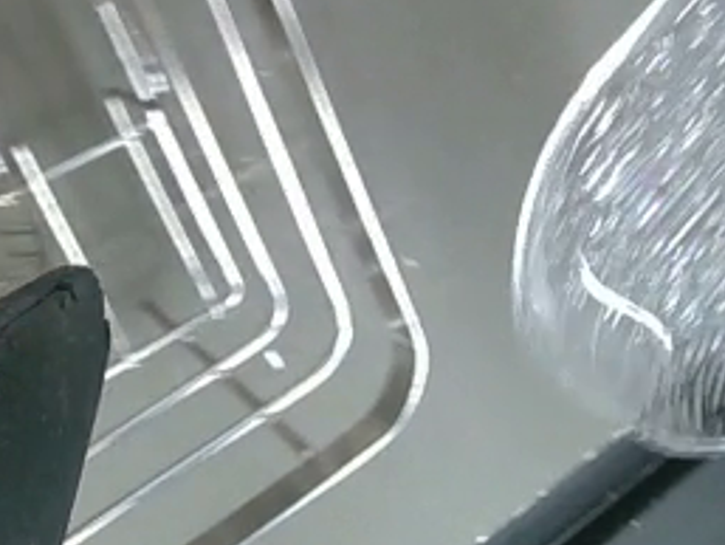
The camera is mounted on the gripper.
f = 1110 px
the depth at point 215,52 (cm)? Format: JSON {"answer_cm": 35.9}
Need depth of point 427,540 from the camera. Report lengths in cm. Format: JSON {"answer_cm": 44.4}
Need depth of point 212,190 from the camera. Report lengths in cm. Format: JSON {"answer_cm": 36.9}
Estimate the distance that separates point 283,46 and point 215,52. Report lengths in cm. Format: JSON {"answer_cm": 2.4}
Depth comparison between point 562,303 and point 255,433: which is farther? Format: JSON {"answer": "point 255,433"}
Compute the norm of the vector from point 503,427 to point 562,303. Report lengths in cm. Format: JSON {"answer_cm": 22.8}
Camera distance of point 283,46 (cm)? Format: JSON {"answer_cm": 37.0}
What's the distance from my viewpoint to point 503,427 (cm)? Format: JSON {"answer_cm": 45.1}
